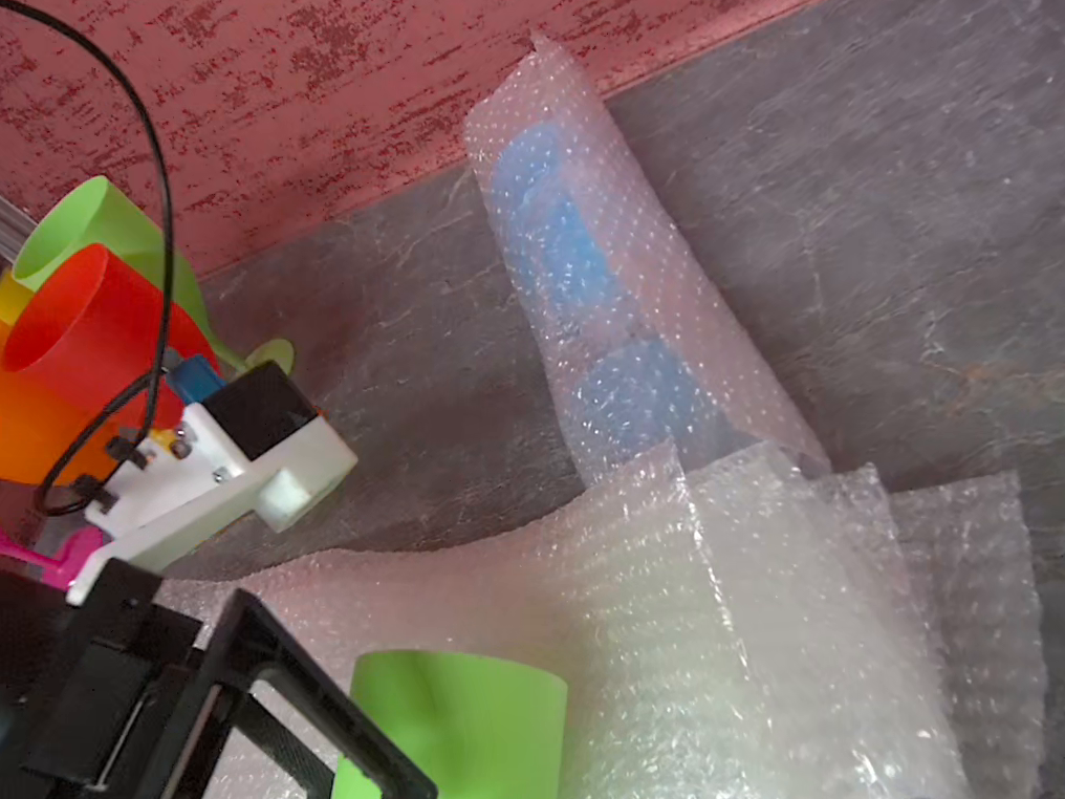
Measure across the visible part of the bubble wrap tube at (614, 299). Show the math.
Real span ≈ 8.4 cm
Edge pixels: (538, 348), (691, 250)
Span in pixels = sqrt((691 - 538)^2 + (348 - 250)^2) = 182 px
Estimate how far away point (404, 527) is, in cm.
42.4
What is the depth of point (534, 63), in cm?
41.6
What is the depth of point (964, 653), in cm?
22.8
